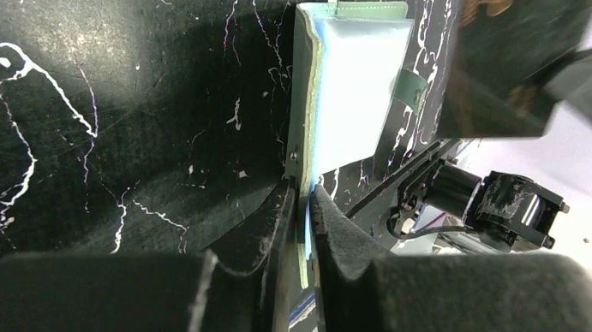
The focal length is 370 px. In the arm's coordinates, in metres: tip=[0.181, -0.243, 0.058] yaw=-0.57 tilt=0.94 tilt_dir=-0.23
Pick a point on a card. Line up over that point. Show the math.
Card: pixel (519, 29)
Spot straight below the gripper: (223, 147)
Offset right in the picture ~ 0.079 m
Offset up in the picture ~ 0.054 m
Picture right, in the arm's axes = (cos(yaw), sin(yaw)) = (cos(-0.57), sin(-0.57)) = (0.842, -0.540)
Picture up, in the arm's axes = (-sin(yaw), cos(yaw)) = (0.540, 0.842)
Move = offset right * picture right + offset up * picture up = 0.079 * (0.842, -0.540) + 0.054 * (0.540, 0.842) = (0.096, 0.003) m
Target = tip + move = (0.181, -0.243) + (0.096, 0.003) = (0.277, -0.240) m
Distance to move = sqrt(0.096**2 + 0.003**2) = 0.096 m
Lined up to begin with (within 0.02 m)? 0.096 >= 0.02, so no
